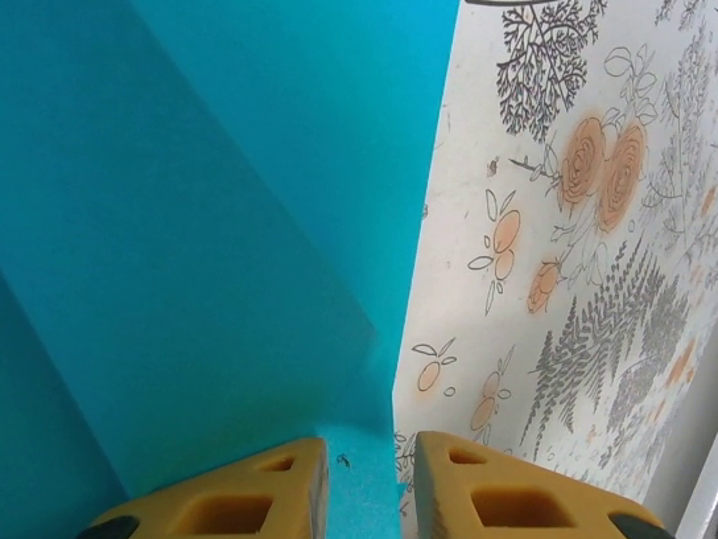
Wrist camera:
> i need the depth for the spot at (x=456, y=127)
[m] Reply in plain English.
Looks like 0.10 metres.
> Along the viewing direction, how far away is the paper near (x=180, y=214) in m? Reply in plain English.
The paper near (x=180, y=214) sits about 0.07 metres away.
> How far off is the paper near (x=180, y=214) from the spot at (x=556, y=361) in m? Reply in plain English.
I'd say 0.17 metres.
